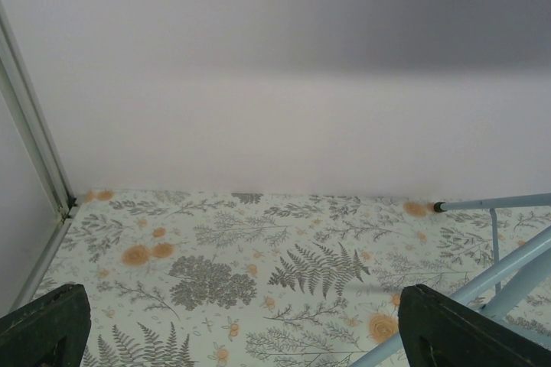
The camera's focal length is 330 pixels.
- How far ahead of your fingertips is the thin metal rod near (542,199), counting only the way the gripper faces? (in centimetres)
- Approx. 25 cm.
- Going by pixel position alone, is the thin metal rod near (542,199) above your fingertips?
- Yes.
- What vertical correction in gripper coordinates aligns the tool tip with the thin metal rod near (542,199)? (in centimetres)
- Down 9 cm.
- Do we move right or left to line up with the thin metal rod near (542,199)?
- Right.
